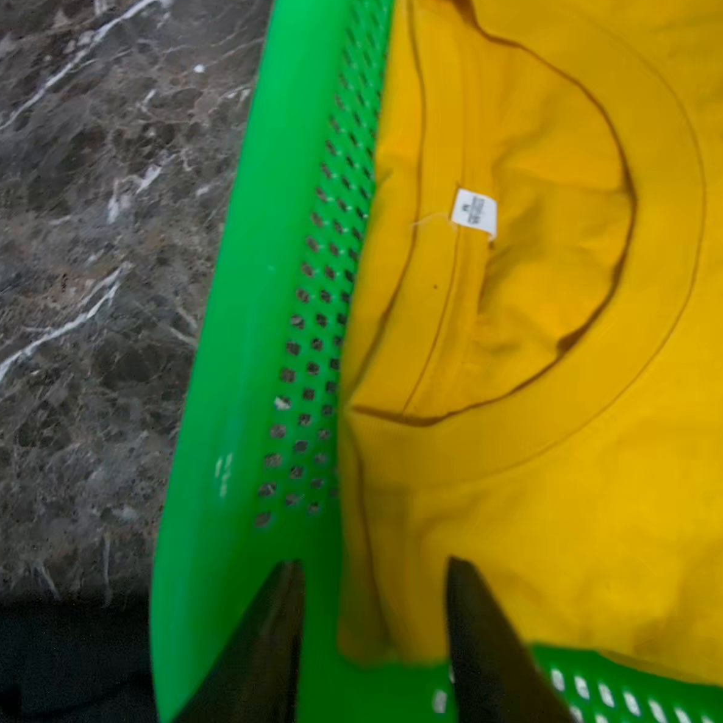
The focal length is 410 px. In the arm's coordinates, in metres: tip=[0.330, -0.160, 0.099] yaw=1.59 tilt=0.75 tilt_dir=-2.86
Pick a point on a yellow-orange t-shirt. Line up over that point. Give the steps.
Yellow-orange t-shirt: at (658, 394)
Where the gripper would land: (422, 524)
Gap right in the image ≈ 0.083 m
Gap up in the image ≈ 0.044 m
Image right, in the arm's axes = (cos(yaw), sin(yaw)) = (cos(1.59), sin(1.59)) = (-0.019, 1.000)
Image up, in the arm's axes = (-sin(yaw), cos(yaw)) = (-1.000, -0.019)
Move = gap right · image right + gap up · image up = 0.083 · (-0.019, 1.000) + 0.044 · (-1.000, -0.019) = (-0.046, 0.082) m
Target = tip + move = (0.330, -0.160) + (-0.046, 0.082) = (0.284, -0.078) m
Length of the move = √((-0.046)² + 0.082²) = 0.094 m
Already lined up (within 0.02 m)? 0.094 ≥ 0.02, so no
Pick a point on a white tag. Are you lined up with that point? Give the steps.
White tag: at (475, 208)
Where the gripper would land: (422, 524)
Gap right in the image ≈ 0.029 m
Gap up in the image ≈ 0.107 m
Image right, in the arm's axes = (cos(yaw), sin(yaw)) = (cos(1.59), sin(1.59)) = (-0.019, 1.000)
Image up, in the arm's axes = (-sin(yaw), cos(yaw)) = (-1.000, -0.019)
Move = gap right · image right + gap up · image up = 0.029 · (-0.019, 1.000) + 0.107 · (-1.000, -0.019) = (-0.108, 0.027) m
Target = tip + move = (0.330, -0.160) + (-0.108, 0.027) = (0.222, -0.133) m
Length of the move = √((-0.108)² + 0.027²) = 0.111 m
Lined up (within 0.02 m)? 0.111 ≥ 0.02, so no
